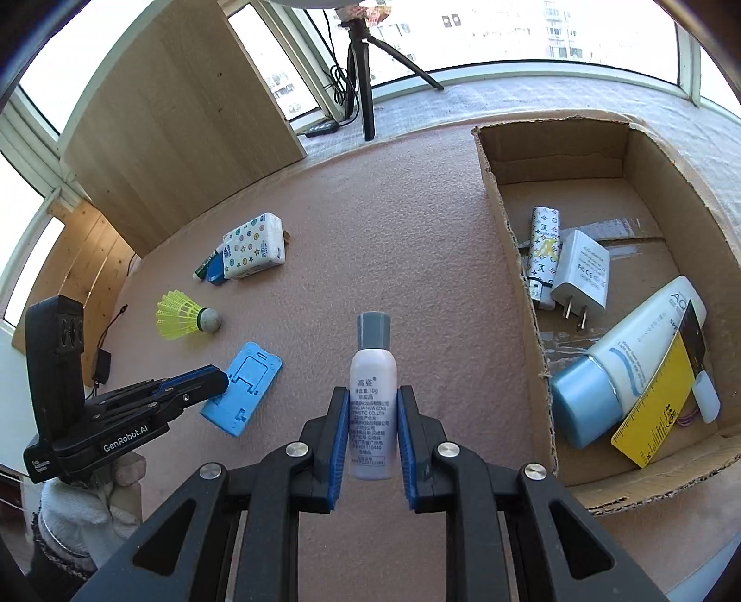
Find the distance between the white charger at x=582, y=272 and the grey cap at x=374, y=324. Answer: The distance is about 131 mm.
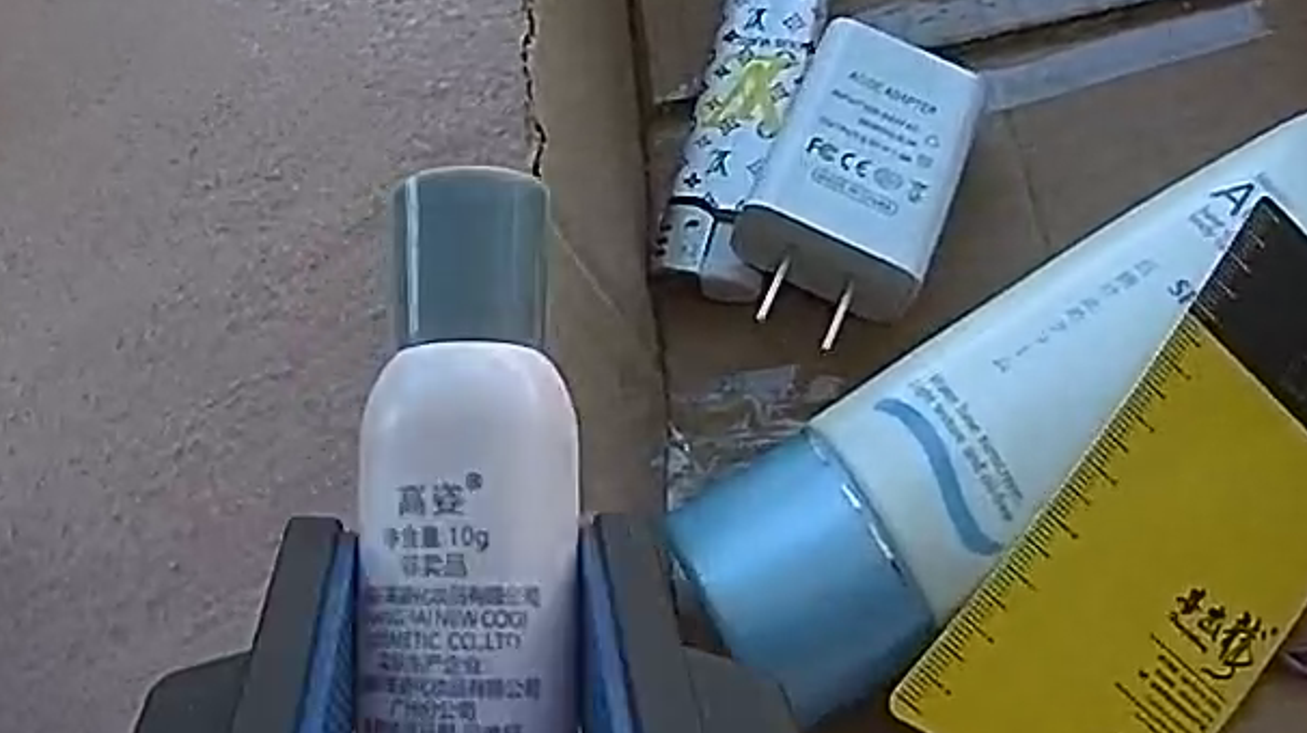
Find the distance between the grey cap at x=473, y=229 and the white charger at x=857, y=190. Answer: The distance is about 125 mm.
